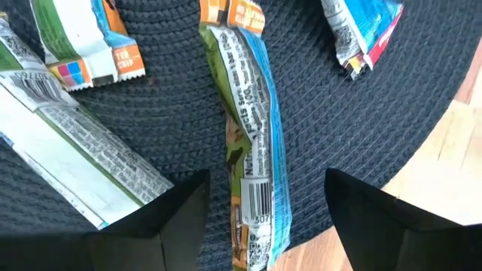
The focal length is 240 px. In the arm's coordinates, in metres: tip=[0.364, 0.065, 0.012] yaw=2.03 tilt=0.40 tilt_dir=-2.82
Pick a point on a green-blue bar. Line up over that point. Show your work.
Green-blue bar: at (254, 157)
Where the gripper would land: (268, 178)
Gap right in the picture ≈ -0.007 m
Gap up in the picture ≈ 0.010 m
Picture right, in the arm's axes = (cos(yaw), sin(yaw)) = (cos(2.03), sin(2.03)) = (-0.443, 0.896)
Picture up, in the arm's axes = (-sin(yaw), cos(yaw)) = (-0.896, -0.443)
Move = gap right * picture right + gap up * picture up = -0.007 * (-0.443, 0.896) + 0.010 * (-0.896, -0.443) = (-0.006, -0.011) m
Goal = tip + move = (0.364, 0.065) + (-0.006, -0.011) = (0.358, 0.054) m
Length of the move = sqrt((-0.006)^2 + (-0.011)^2) = 0.013 m
Lined up already (within 0.02 m)? 0.013 < 0.02, so yes
